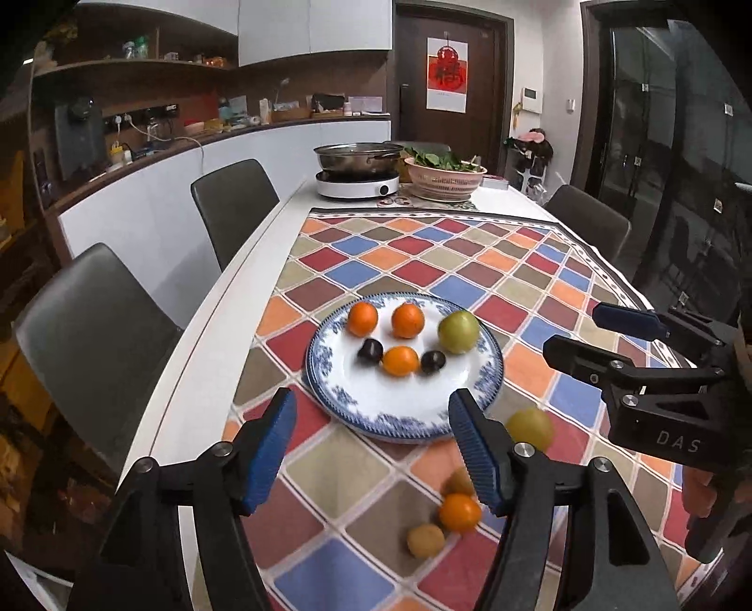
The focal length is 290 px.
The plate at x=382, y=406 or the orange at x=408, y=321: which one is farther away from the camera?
orange
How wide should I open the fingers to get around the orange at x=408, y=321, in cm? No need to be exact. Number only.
4
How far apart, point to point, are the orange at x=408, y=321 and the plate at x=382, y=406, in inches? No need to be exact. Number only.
4
